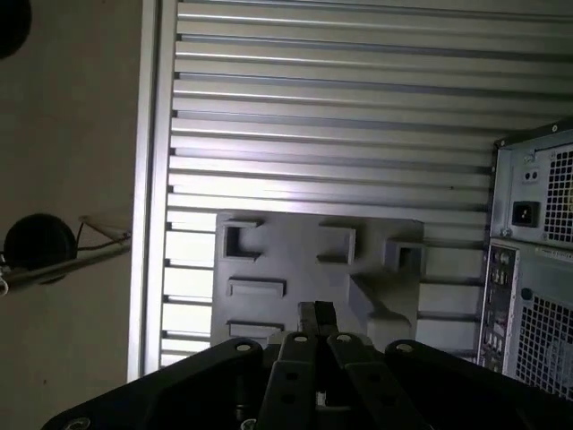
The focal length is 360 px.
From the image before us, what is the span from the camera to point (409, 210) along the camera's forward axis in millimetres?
371

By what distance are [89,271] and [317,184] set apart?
1.065m

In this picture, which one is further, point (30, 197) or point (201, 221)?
point (30, 197)

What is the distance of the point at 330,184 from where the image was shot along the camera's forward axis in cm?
37.1

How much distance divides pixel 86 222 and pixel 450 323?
1.166 meters

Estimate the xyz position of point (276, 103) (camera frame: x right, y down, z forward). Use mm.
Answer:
(-11, -120, 367)

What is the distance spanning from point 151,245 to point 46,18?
1.196 meters

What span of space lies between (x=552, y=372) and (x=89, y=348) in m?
1.294

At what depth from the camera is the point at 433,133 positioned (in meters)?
0.365

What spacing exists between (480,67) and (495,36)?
0.112ft

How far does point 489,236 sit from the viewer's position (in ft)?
1.197

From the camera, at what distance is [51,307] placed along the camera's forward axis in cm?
117.4

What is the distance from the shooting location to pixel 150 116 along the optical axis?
372 mm

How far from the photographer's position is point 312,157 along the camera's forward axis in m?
0.371

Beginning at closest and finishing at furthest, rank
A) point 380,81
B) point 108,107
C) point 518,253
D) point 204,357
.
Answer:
point 204,357 < point 518,253 < point 380,81 < point 108,107

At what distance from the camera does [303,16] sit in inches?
14.21

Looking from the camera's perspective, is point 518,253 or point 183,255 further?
point 183,255

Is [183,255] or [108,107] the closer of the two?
[183,255]

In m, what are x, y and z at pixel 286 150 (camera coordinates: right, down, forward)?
(0.000, -0.071, 0.371)

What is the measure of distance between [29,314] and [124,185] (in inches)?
21.48

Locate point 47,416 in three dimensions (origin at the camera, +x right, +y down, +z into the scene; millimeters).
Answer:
(-821, 674, 1197)

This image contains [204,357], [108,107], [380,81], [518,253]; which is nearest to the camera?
[204,357]

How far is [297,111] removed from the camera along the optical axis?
14.49 inches
